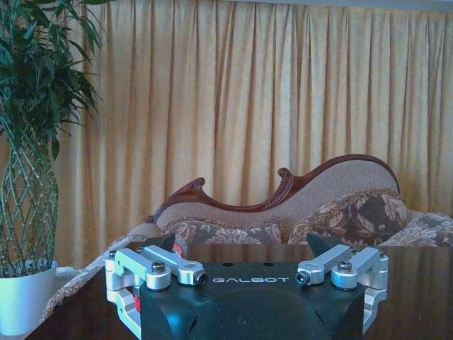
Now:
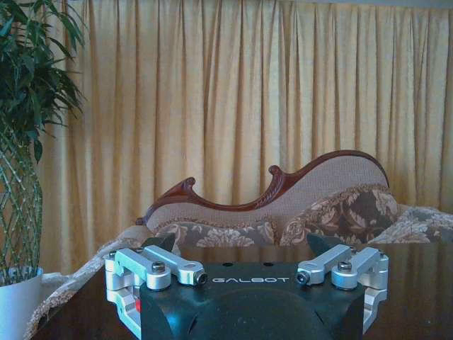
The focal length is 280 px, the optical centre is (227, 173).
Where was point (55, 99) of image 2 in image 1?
[73, 99]
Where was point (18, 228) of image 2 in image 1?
[35, 222]
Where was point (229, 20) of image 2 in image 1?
[242, 23]
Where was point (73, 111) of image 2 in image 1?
[90, 111]
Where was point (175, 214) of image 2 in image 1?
[185, 213]
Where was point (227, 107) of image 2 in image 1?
[238, 109]
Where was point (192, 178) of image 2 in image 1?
[202, 179]
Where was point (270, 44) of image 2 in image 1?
[283, 48]
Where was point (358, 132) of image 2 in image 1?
[369, 136]
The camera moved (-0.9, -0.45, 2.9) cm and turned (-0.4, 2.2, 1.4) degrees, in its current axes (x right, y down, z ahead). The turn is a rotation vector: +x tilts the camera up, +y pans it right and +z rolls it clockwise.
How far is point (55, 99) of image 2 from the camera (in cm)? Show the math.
Match in image 1: (73, 99)
Lens distortion: small
Without the rotation = (73, 99) rotated by (0.4, -2.2, -1.4) degrees = (57, 99)
Parallax in x = 57 - 55 = 2 px, too small to triangulate
Depth by eye: about 189.4 cm
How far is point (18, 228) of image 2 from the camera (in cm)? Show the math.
Match in image 1: (35, 222)
Lens distortion: small
Without the rotation = (35, 222) rotated by (0.4, -2.2, -1.4) degrees = (20, 226)
Parallax in x = 20 - 18 = 2 px, too small to triangulate
Depth by eye: about 161.8 cm
